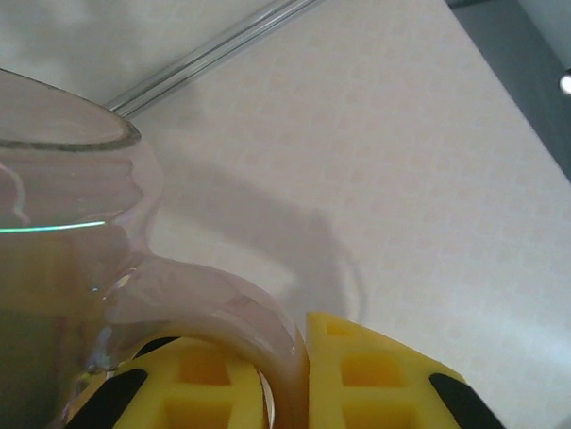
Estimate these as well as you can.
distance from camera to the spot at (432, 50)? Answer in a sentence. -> From the lens, the spot at (432, 50) is about 0.706 m away.
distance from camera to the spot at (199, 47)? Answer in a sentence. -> From the lens, the spot at (199, 47) is about 0.684 m away.
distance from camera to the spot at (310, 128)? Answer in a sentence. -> From the lens, the spot at (310, 128) is about 0.697 m away.
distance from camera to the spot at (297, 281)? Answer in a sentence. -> From the lens, the spot at (297, 281) is about 0.673 m away.
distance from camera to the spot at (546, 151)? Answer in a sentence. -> From the lens, the spot at (546, 151) is about 0.686 m away.
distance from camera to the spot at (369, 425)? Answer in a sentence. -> From the lens, the spot at (369, 425) is about 0.059 m away.
